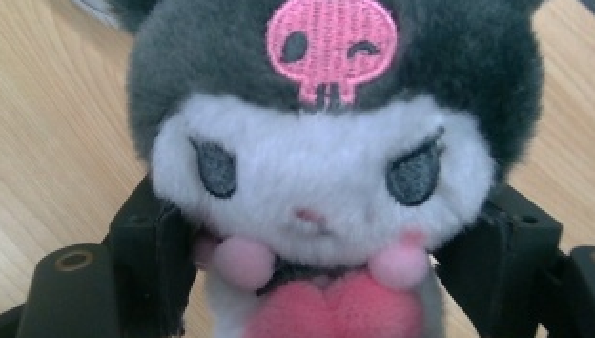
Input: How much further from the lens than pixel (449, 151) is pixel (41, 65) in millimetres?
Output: 197 millimetres
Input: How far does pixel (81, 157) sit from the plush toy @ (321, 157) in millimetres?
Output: 247 millimetres
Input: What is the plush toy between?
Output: The black gripper jaws
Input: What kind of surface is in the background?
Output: Light wood-grain surface
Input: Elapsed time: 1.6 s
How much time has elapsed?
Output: The elapsed time is 1.6 s.
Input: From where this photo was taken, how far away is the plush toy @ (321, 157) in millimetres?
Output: 64 millimetres
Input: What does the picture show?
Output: A black and white plush toy with a pink skull on its forehead sits between the black jaws of a gripper, above a wooden surface.
